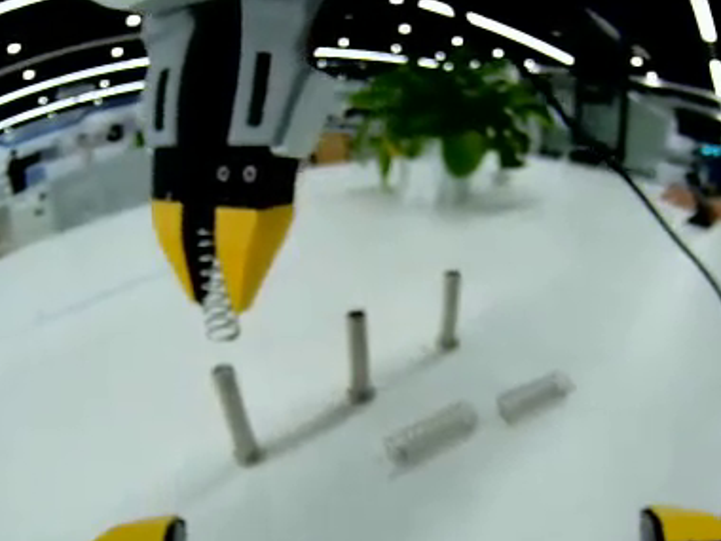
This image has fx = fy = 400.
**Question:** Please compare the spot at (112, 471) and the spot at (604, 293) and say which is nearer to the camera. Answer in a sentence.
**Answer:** The spot at (112, 471) is in front.

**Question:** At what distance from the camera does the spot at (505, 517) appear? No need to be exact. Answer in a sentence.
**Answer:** The camera is 15 cm from the spot at (505, 517).

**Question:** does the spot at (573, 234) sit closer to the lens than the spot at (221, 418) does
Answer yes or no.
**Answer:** no

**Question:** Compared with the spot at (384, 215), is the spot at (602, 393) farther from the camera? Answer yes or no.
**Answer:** no

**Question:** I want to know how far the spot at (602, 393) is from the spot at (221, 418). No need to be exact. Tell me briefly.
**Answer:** About 25 cm apart.

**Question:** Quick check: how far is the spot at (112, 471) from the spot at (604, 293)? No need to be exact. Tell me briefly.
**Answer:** About 45 cm, straight-line.

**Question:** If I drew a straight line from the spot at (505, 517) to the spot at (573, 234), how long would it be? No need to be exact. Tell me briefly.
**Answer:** About 53 cm.

